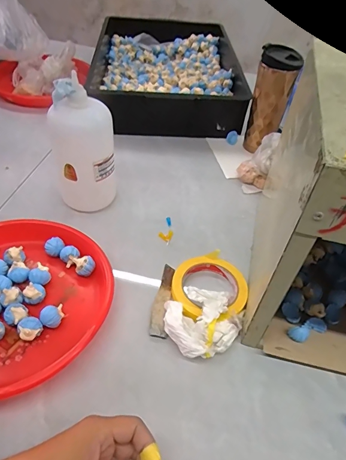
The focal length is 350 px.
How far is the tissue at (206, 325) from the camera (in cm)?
45.2
